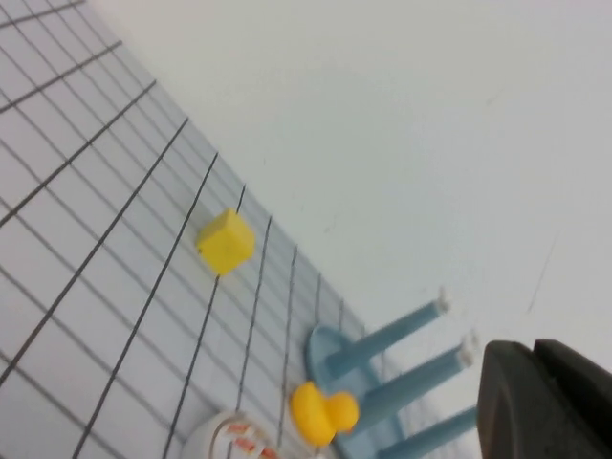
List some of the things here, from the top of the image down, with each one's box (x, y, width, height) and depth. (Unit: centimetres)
1. yellow cube: [196, 208, 59, 67], 47.6 cm
2. yellow rubber duck: [290, 382, 69, 65], 46.3 cm

